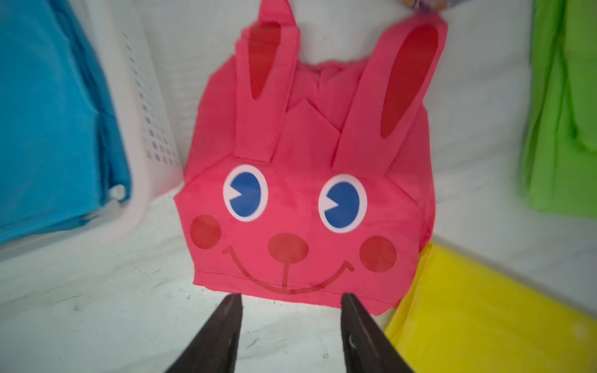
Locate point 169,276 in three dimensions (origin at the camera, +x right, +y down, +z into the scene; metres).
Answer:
(-0.149, 0.101, 0.252)

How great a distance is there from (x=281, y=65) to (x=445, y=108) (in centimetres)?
17.4

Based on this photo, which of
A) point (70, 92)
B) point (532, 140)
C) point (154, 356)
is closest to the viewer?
point (70, 92)

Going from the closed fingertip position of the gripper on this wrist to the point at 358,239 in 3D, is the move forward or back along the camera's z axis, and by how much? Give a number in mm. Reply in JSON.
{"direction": "forward", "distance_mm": 117}

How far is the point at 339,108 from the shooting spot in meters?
0.21

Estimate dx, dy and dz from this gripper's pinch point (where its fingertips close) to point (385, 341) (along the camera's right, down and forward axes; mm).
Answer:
(29, -4, -28)

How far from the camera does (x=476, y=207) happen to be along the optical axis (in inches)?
8.53

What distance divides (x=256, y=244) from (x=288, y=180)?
0.242 feet

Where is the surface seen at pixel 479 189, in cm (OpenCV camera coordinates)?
(19.3, 0.2, 21.6)

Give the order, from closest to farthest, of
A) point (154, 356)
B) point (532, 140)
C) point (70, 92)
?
point (70, 92), point (532, 140), point (154, 356)

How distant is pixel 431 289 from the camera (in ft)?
0.66

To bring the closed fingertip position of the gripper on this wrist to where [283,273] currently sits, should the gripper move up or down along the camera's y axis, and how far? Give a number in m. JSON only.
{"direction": "down", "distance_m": 0.036}

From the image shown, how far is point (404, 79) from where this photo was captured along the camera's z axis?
0.638 feet

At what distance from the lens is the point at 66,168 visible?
0.593ft

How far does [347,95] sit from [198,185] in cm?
17.8

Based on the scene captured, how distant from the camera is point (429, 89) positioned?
8.61 inches

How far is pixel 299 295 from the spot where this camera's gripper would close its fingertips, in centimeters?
14.4

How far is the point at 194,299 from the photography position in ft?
0.82

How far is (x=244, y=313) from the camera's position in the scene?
0.24 metres

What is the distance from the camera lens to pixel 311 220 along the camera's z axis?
0.714ft

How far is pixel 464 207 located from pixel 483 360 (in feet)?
0.43

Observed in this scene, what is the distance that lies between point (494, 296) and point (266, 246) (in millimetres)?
225

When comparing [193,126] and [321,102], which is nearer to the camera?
[321,102]

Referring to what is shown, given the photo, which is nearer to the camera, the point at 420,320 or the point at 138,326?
the point at 420,320

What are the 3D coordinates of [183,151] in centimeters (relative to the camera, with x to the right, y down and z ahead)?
(-12.9, -3.9, 24.7)

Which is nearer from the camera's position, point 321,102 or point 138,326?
point 321,102

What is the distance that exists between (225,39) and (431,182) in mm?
264
